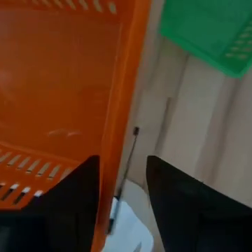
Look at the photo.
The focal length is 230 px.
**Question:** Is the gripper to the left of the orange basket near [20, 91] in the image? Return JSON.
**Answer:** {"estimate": false}

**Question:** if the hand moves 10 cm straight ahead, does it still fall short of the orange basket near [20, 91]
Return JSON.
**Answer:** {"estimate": false}

